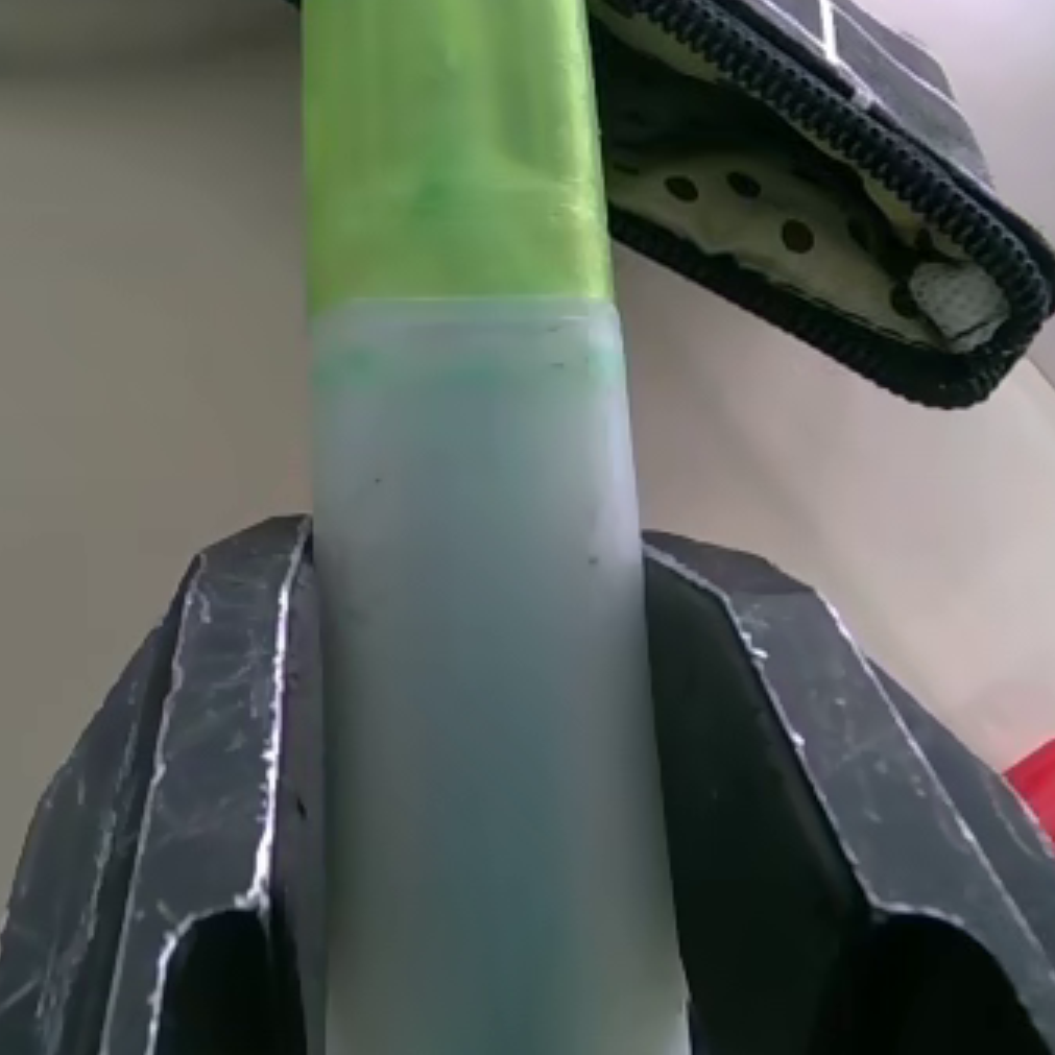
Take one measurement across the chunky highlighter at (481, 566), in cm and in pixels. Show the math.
Real size ≈ 2.3 cm
Endpoints: (317, 571), (640, 563)
Size in the image = √((640 - 317)² + (571 - 563)²) = 323 px
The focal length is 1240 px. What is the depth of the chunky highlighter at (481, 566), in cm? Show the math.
Depth = focal length · real size / size in the image = 1240 · 2.3 / 323 = 8.8 cm
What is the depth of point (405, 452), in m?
0.087
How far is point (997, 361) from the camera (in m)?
0.155
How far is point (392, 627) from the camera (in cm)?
8.4
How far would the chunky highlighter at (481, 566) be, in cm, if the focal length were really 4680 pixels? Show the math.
Depth = focal length · real size / size in the image = 4680 · 2.3 / 323 = 33.3 cm
